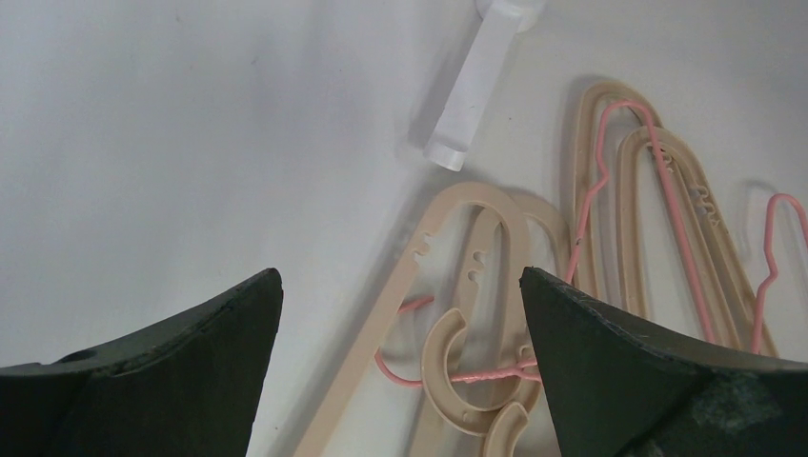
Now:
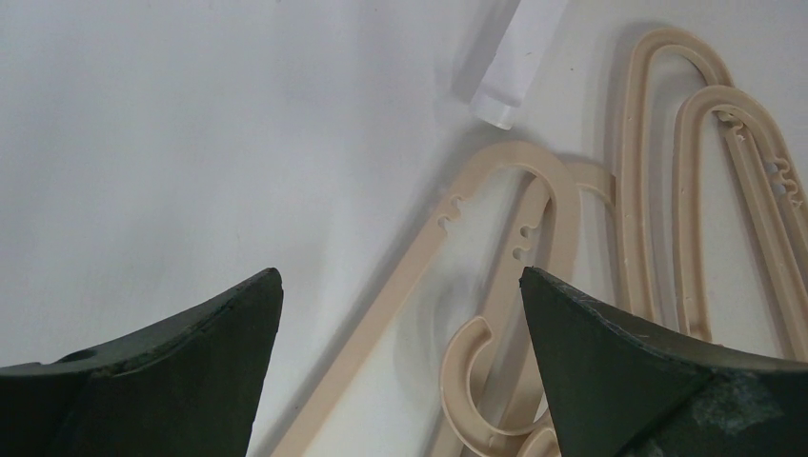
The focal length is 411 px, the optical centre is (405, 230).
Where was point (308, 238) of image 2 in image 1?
[287, 270]
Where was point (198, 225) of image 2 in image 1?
[184, 262]
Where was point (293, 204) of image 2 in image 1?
[273, 240]
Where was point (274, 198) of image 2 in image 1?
[255, 235]
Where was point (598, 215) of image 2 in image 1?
[539, 240]
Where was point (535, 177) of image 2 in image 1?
[482, 212]
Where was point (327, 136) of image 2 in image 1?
[301, 179]
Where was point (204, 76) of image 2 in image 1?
[188, 129]
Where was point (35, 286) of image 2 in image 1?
[24, 326]
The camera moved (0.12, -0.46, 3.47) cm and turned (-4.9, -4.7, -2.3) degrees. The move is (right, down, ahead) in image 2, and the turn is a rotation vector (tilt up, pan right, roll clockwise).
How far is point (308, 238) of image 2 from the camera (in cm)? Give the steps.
In image 1: (287, 270)
Lens distortion: small
With the camera's turn undone = (287, 270) rotated by (4.9, 4.7, 2.3) degrees = (322, 230)
Parallax in x = 322 - 308 = 14 px
Pixels from centre = 322 - 405 = -83 px
Depth = (focal length * move right - pixels from centre * move ahead) / parallax = (411 * 0.12 - (-83) * 3.47) / 14 = (49.32 - (-288.01)) / 14 = 337.33 / 14 = 24.1 cm
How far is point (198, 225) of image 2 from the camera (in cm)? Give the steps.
In image 1: (184, 262)
Lens distortion: small
With the camera's turn undone = (184, 262) rotated by (4.9, 4.7, 2.3) degrees = (226, 218)
Parallax in x = 226 - 198 = 28 px
Pixels from centre = 226 - 405 = -179 px
Depth = (focal length * move right - pixels from centre * move ahead) / parallax = (411 * 0.12 - (-179) * 3.47) / 28 = (49.32 - (-621.13)) / 28 = 670.45 / 28 = 23.9 cm
